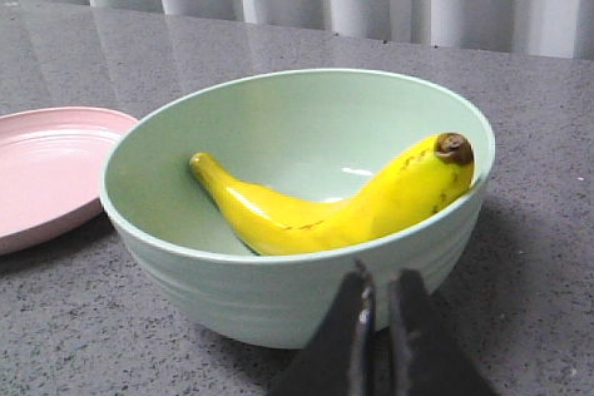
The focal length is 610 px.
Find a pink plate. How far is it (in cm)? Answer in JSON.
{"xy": [36, 161], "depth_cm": 50.3}
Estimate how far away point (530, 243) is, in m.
0.390
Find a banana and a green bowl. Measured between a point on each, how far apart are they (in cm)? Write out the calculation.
Banana: pixel (429, 173), depth ≈ 27.0 cm
Green bowl: pixel (310, 134), depth ≈ 40.8 cm
Difference in the image plane ≈ 7.0 cm
Depth difference = 40.8 - 27.0 = 13.8 cm
Straight-line distance = sqrt(difference in the image plane^2 + depth difference^2) = sqrt(7.0^2 + 13.8^2) = 15.5 cm
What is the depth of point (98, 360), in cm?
31.8
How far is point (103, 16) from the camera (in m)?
0.911
